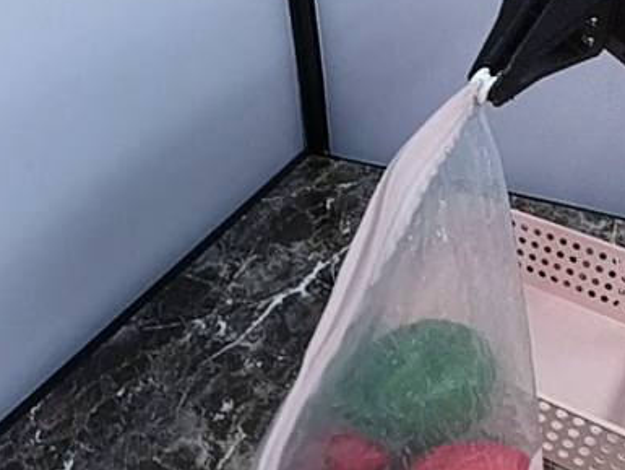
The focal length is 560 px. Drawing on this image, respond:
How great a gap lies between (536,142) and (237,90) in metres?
0.430

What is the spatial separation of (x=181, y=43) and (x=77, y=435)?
17.75 inches

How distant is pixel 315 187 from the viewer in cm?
79.5

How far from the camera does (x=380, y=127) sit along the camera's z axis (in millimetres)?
874

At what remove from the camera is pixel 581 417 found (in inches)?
14.29

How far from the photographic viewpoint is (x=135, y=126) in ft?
1.935

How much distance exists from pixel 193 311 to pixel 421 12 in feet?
1.667

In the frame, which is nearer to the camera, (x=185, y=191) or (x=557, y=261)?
(x=557, y=261)

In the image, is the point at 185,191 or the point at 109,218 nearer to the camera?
the point at 109,218

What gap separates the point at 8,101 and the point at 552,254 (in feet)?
1.832

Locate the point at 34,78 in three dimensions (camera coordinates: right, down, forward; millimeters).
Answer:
(-258, -147, 462)

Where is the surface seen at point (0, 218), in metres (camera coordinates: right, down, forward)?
(-0.289, -0.014, 0.463)

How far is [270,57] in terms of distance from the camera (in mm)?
787

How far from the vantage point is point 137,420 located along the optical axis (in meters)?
0.484

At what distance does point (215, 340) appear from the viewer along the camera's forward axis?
0.564m

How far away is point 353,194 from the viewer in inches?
30.36

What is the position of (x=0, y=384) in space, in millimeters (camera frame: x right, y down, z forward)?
(-313, 157, 492)

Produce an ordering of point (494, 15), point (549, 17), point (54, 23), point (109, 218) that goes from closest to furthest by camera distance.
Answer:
1. point (549, 17)
2. point (54, 23)
3. point (109, 218)
4. point (494, 15)

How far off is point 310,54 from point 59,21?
1.474 ft

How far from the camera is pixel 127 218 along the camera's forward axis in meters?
0.609

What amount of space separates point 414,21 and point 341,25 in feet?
0.395

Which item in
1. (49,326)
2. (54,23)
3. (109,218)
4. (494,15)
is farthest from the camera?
(494,15)

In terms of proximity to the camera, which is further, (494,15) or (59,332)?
(494,15)
